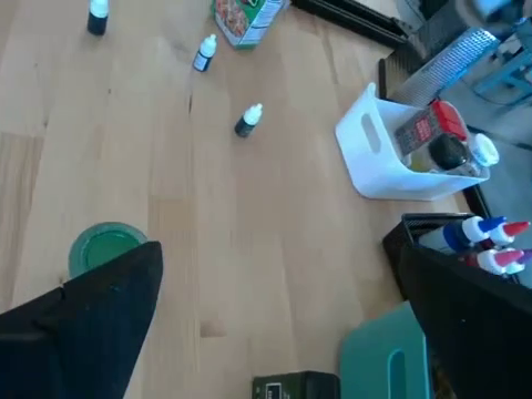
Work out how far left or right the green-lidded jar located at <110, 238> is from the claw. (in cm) left: 8.9 centimetres
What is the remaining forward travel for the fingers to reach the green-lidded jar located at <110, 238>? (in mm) 82 millimetres
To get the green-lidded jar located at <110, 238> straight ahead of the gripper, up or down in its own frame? down
